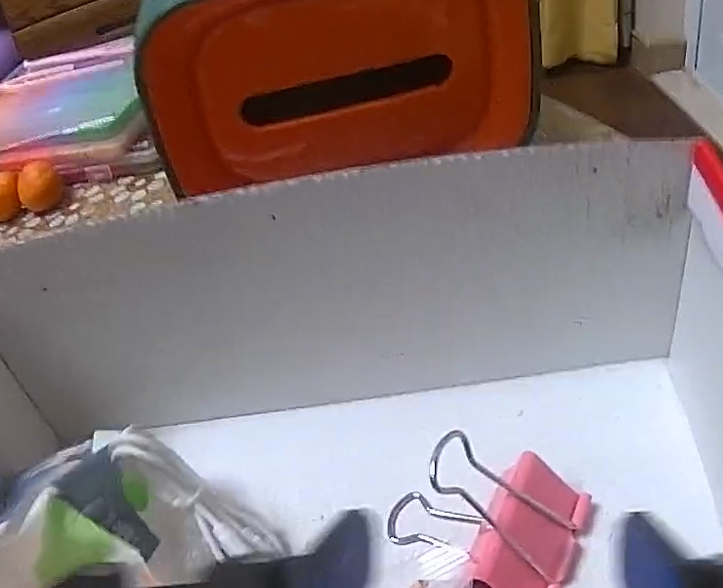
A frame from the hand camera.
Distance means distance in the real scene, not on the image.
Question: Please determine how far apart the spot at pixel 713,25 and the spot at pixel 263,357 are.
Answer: 135.2cm.

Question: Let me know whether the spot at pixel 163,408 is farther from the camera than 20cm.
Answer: Yes.

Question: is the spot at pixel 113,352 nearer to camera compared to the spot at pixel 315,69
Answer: Yes.

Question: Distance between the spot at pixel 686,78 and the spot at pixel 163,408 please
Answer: 141.0cm.

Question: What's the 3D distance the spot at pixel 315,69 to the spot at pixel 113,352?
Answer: 15.3cm.

